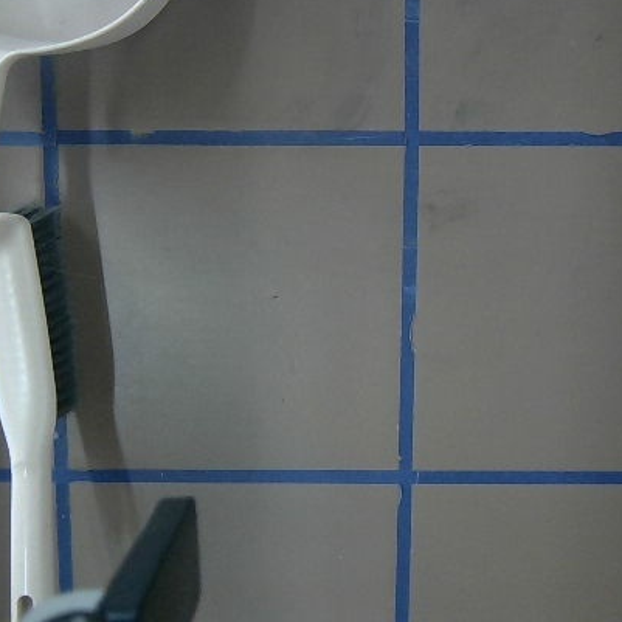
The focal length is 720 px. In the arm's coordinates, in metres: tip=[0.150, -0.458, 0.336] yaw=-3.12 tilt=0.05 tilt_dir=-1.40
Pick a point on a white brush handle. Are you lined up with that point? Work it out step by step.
White brush handle: pixel (10, 292)
Spot straight below the gripper: (383, 310)
Offset right in the picture ≈ -0.231 m
Offset up in the picture ≈ 0.024 m
Picture right, in the arm's axes = (cos(yaw), sin(yaw)) = (cos(-3.12), sin(-3.12)) = (-1.000, -0.022)
Picture up, in the arm's axes = (-sin(yaw), cos(yaw)) = (0.022, -1.000)
Move = offset right * picture right + offset up * picture up = -0.231 * (-1.000, -0.022) + 0.024 * (0.022, -1.000) = (0.232, -0.019) m
New position = tip + move = (0.150, -0.458) + (0.232, -0.019) = (0.382, -0.477) m
Distance to move = sqrt(0.232^2 + (-0.019)^2) = 0.233 m
Lined up (within 0.02 m)? 0.233 >= 0.02, so no
